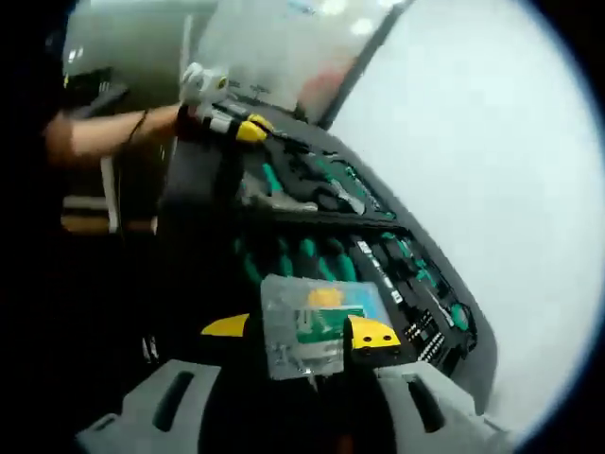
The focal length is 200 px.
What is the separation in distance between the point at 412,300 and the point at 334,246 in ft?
0.439

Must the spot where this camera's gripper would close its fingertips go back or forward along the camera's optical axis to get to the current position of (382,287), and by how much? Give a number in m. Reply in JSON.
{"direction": "forward", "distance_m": 0.094}

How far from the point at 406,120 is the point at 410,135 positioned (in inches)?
2.78

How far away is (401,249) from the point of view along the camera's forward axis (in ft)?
1.017

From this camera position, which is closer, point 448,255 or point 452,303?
point 452,303

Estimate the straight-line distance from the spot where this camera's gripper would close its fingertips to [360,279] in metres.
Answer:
0.106

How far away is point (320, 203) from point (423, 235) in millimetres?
397

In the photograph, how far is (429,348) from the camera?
0.171m

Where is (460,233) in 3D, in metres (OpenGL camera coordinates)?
(0.499, -0.021, -0.473)

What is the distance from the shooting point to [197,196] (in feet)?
0.653

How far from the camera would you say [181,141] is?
0.275 metres

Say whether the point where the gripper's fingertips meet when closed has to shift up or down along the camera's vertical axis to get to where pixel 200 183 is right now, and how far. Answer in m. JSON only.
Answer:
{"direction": "up", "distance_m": 0.107}

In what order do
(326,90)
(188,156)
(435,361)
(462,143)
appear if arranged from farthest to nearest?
(326,90)
(462,143)
(188,156)
(435,361)

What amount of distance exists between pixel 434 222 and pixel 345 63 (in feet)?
2.880

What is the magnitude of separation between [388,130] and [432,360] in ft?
2.663

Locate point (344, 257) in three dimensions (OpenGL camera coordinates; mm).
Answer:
(53, -37, -232)

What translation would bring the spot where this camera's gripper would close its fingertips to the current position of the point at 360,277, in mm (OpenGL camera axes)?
(59, -3, -91)

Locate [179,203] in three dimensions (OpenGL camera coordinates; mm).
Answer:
(-126, 24, -182)

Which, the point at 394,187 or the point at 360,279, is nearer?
the point at 360,279

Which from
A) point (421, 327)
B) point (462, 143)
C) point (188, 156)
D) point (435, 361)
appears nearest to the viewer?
point (435, 361)

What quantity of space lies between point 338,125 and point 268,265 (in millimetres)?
986

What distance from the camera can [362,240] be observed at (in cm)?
27.8

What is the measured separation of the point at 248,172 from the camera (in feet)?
0.898

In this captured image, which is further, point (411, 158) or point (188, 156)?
point (411, 158)

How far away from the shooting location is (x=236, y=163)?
28.0cm

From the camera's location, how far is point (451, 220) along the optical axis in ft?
1.653

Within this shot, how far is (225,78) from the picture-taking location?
0.268 meters
